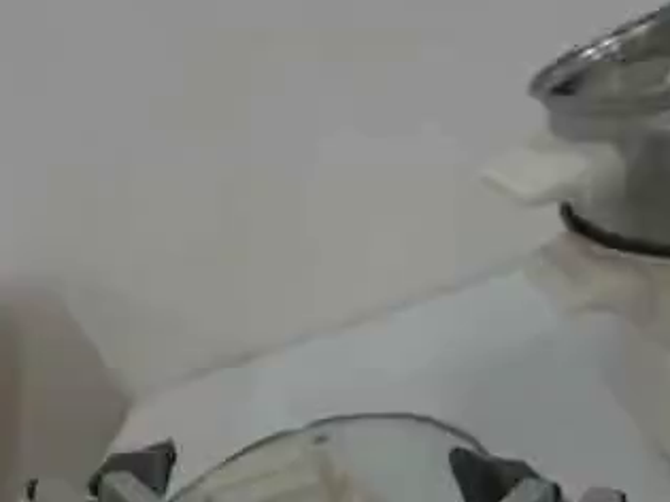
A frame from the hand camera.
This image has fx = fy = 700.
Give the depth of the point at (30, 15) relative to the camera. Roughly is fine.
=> Around 70 cm.
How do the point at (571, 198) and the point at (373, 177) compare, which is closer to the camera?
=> The point at (571, 198).
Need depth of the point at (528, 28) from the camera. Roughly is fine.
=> Around 67 cm.
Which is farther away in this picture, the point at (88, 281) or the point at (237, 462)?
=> The point at (88, 281).
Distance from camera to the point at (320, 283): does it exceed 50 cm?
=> Yes.
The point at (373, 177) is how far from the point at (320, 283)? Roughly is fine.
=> Around 12 cm.
